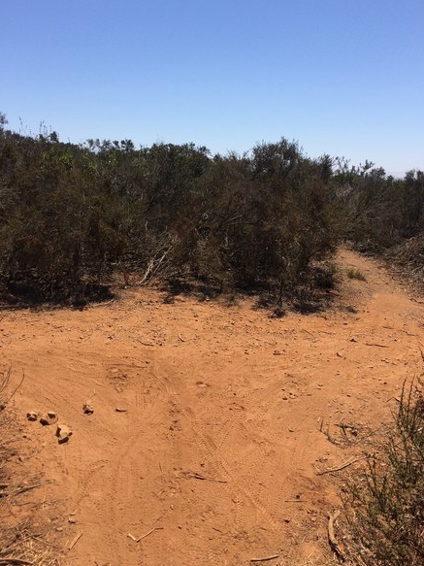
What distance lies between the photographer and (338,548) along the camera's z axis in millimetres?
3327

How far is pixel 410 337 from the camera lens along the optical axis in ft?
25.5

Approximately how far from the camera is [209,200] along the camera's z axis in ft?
36.1

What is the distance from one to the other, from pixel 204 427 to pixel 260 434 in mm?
592

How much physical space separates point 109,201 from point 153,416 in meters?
5.15

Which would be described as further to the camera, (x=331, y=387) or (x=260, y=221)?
(x=260, y=221)

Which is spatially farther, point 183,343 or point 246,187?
point 246,187

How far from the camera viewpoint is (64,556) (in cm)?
318

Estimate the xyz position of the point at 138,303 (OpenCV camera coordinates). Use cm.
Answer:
(-136, 38, 858)

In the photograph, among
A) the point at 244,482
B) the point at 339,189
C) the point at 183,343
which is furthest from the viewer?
the point at 339,189

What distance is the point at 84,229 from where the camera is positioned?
872 cm

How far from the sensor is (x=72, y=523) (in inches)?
136

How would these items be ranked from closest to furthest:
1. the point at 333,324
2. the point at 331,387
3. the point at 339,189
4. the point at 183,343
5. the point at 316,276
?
the point at 331,387, the point at 183,343, the point at 333,324, the point at 316,276, the point at 339,189

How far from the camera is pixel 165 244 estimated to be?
34.3ft

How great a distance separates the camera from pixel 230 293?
9576 mm

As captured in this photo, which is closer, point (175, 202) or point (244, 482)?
point (244, 482)

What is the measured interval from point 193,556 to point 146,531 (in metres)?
0.41

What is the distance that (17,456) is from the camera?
4.11m

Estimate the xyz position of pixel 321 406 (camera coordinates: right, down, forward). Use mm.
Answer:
(1276, 1434, 5410)

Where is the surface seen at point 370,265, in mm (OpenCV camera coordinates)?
(4730, -523, 13909)

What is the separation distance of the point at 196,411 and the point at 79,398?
51.8 inches

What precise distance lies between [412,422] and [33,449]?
3.26 m

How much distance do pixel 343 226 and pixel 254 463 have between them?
7167mm
